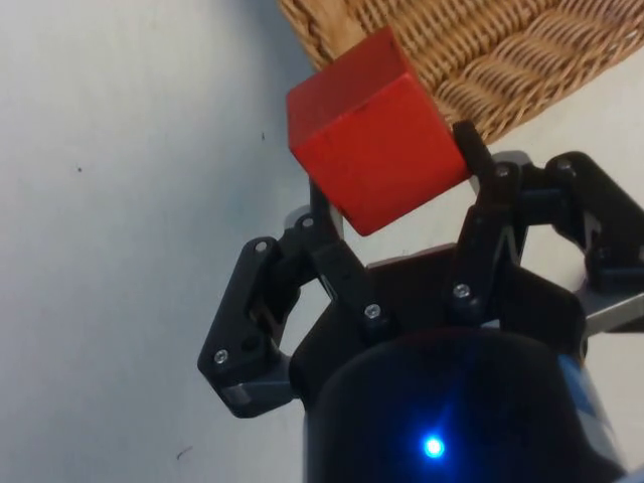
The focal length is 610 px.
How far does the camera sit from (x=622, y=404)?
0.487 m

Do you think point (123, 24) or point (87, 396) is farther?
point (87, 396)

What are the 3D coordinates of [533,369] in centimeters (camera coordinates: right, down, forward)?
(3.8, 2.1, 11.2)

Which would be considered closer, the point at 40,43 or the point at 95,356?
the point at 40,43

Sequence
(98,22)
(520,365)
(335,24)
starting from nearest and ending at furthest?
(520,365), (335,24), (98,22)

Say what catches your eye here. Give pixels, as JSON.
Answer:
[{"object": "cube", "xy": [371, 141]}]

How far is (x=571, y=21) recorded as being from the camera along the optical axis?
336 millimetres

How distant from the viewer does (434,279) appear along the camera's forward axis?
0.501ft

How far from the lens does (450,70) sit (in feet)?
1.172

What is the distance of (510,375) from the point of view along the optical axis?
0.111 meters

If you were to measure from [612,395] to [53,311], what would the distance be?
1.372ft

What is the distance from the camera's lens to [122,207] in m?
0.388

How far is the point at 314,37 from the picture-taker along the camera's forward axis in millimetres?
295

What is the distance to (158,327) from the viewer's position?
423 millimetres

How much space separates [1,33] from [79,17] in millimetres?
45

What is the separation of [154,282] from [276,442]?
0.521ft

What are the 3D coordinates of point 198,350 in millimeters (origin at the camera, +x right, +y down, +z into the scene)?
(-88, 69, 433)

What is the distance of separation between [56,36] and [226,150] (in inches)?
4.40
